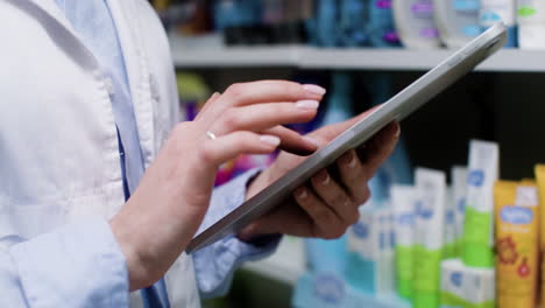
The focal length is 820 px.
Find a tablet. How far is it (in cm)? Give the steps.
Pixel: (359, 133)
Edge pixels: (189, 252), (505, 30)
Size in pixels = sqrt((505 - 189)**2 + (252 - 30)**2) = 386 px
Actual size ~ 25.9 cm
Depth = focal length * actual size / size in pixels = 820 * 25.9 / 386 = 55.0 cm
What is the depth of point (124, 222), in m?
0.517
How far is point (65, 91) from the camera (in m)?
0.594
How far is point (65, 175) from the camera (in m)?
0.601
